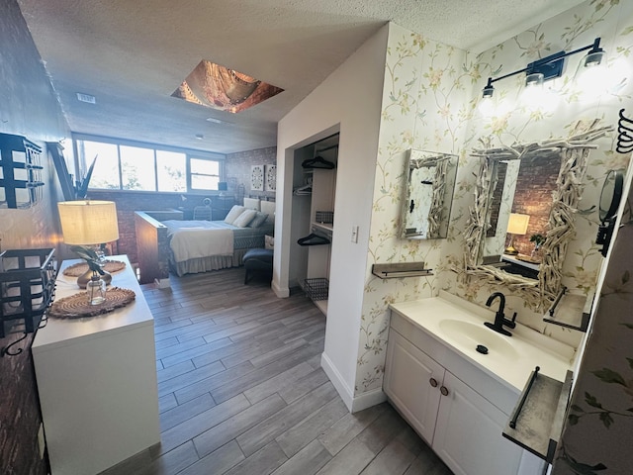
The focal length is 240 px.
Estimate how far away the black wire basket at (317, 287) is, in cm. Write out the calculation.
Edges: (303, 289), (328, 289)
Real span ≈ 35.7 cm
Apparent span = 328 − 303 = 25 px
Distance from the camera = focal length × real span / apparent span = 240 × 35.7 / 25 = 342.7 cm
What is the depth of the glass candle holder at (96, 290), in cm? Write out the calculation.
Edges: (97, 273), (94, 305)
Real span ≈ 19.5 cm
Apparent span = √((97 − 94)² + (305 − 273)²) = 32 px
Distance from the camera = focal length × real span / apparent span = 240 × 19.5 / 32 = 146.2 cm
